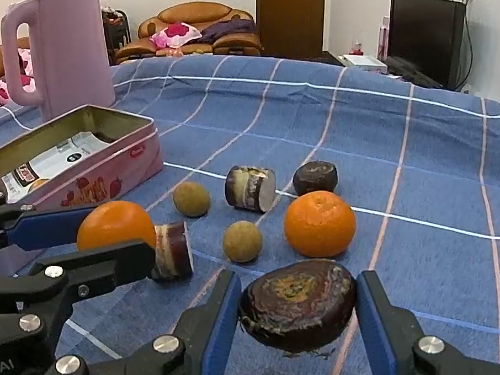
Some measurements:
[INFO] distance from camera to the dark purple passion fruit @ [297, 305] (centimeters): 11
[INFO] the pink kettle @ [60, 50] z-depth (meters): 0.38
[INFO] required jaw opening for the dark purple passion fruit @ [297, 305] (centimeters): 4
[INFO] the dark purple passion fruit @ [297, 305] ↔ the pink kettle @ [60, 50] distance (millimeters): 509
